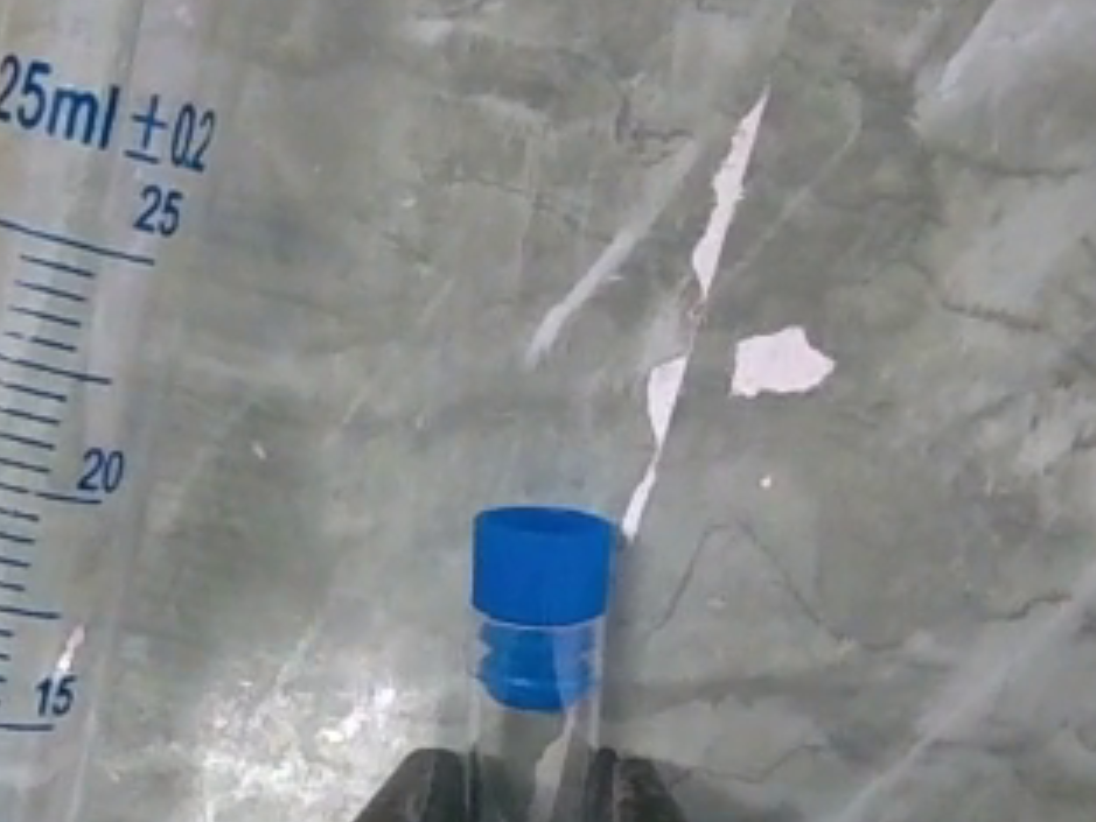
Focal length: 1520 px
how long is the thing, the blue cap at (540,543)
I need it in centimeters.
2.0cm.

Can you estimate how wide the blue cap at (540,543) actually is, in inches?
0.5in.

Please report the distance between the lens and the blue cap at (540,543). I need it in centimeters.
14.1cm.

